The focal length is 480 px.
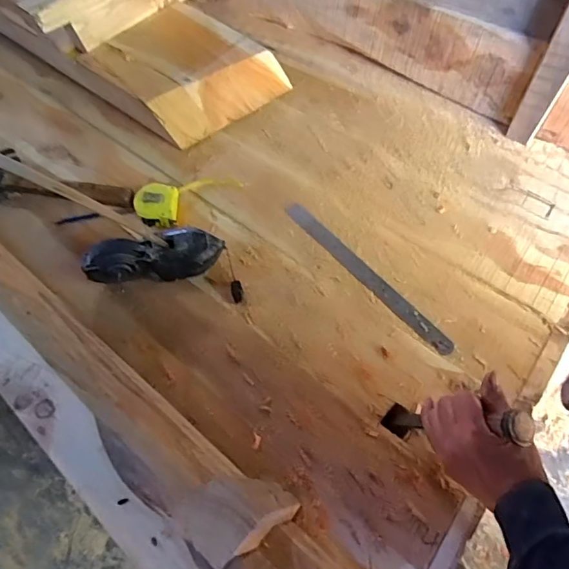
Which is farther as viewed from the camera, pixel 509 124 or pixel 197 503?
pixel 509 124

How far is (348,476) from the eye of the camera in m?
0.592

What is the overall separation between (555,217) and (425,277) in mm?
256

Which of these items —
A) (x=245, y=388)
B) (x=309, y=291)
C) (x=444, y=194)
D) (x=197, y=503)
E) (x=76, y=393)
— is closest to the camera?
(x=197, y=503)

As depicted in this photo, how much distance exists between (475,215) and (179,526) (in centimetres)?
64.3

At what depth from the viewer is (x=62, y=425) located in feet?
1.374

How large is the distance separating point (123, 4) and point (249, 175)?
411 mm

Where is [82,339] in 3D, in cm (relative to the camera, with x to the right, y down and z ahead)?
(-24.6, 6.6, 58.6)

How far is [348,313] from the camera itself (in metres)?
0.693

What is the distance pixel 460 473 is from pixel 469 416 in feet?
0.205

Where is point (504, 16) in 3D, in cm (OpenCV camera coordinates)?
(35.7, -43.5, 78.1)

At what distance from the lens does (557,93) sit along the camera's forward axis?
2.605 feet

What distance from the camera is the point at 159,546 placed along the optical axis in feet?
1.184

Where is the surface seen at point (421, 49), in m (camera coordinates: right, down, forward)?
(0.249, -0.425, 0.874)

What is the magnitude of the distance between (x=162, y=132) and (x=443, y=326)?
1.938ft

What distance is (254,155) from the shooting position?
0.843 metres

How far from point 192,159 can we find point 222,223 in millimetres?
150

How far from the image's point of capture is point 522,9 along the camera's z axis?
2.507ft

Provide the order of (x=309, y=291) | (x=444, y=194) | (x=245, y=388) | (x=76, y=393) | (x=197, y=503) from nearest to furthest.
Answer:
(x=197, y=503) < (x=76, y=393) < (x=245, y=388) < (x=309, y=291) < (x=444, y=194)

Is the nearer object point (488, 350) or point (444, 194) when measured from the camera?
point (488, 350)

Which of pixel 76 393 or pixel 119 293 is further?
pixel 119 293

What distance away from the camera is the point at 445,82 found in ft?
2.914

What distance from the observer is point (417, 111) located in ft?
2.933
